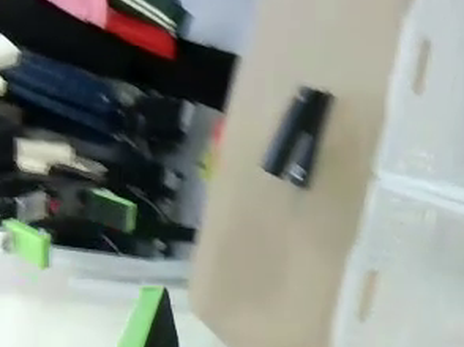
The length of the stapler at [297, 134] is about 11.1 centimetres.
